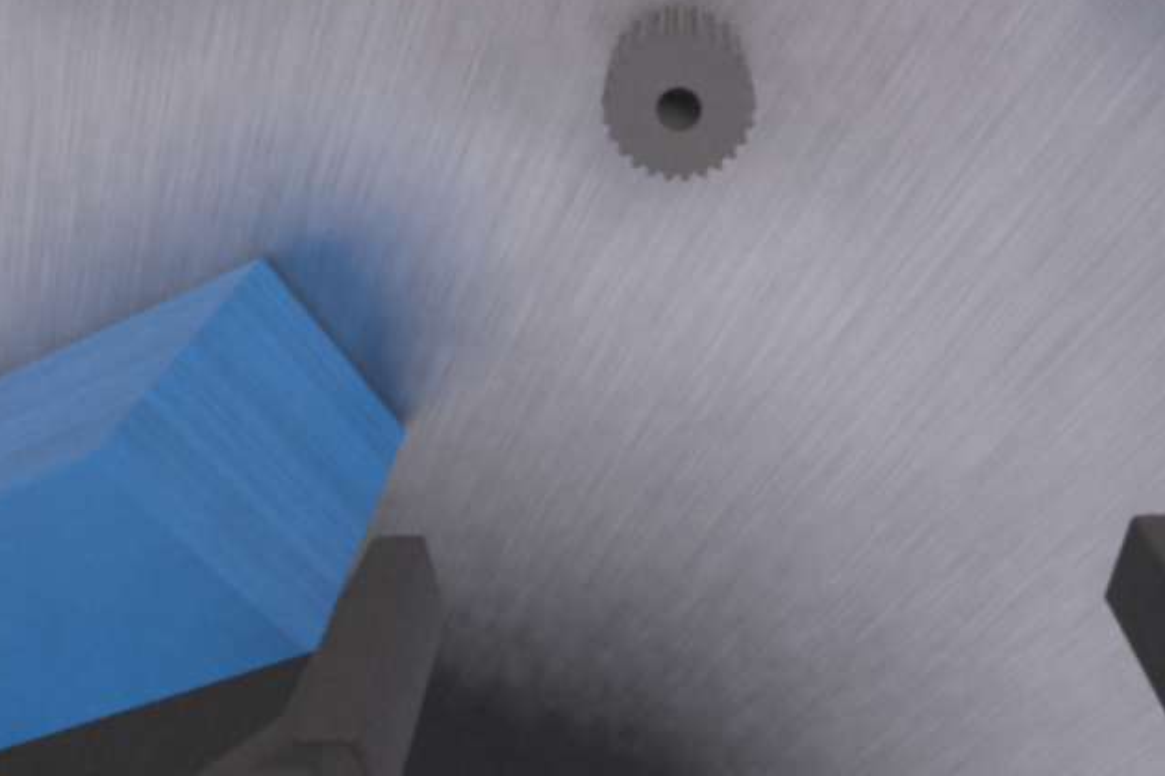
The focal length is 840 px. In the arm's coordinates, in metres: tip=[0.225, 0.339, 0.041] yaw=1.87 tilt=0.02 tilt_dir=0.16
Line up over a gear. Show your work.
Gear: at (678, 117)
Spot straight below the gripper: (734, 237)
Offset right in the image ≈ -0.013 m
Offset up in the image ≈ 0.036 m
Image right, in the arm's axes = (cos(yaw), sin(yaw)) = (cos(1.87), sin(1.87)) = (-0.295, 0.956)
Image up, in the arm's axes = (-sin(yaw), cos(yaw)) = (-0.956, -0.295)
Move = offset right × image right + offset up × image up = -0.013 × (-0.295, 0.956) + 0.036 × (-0.956, -0.295) = (-0.031, -0.023) m
Goal = tip + move = (0.225, 0.339) + (-0.031, -0.023) = (0.194, 0.316) m
Distance to move = √((-0.031)² + (-0.023)²) = 0.039 m
Lined up already (within 0.02 m)? 0.039 ≥ 0.02, so no
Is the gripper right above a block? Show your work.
Block: at (126, 519)
Spot straight below the gripper: (734, 237)
Offset right in the image ≈ -0.118 m
Offset up in the image ≈ -0.017 m
Image right, in the arm's axes = (cos(yaw), sin(yaw)) = (cos(1.87), sin(1.87)) = (-0.295, 0.956)
Image up, in the arm's axes = (-sin(yaw), cos(yaw)) = (-0.956, -0.295)
Move = offset right × image right + offset up × image up = -0.118 × (-0.295, 0.956) + (-0.017) × (-0.956, -0.295) = (0.051, -0.108) m
Goal = tip + move = (0.225, 0.339) + (0.051, -0.108) = (0.276, 0.231) m
Distance to move = √(0.051² + (-0.108)²) = 0.119 m
Lined up (within 0.02 m)? 0.119 ≥ 0.02, so no
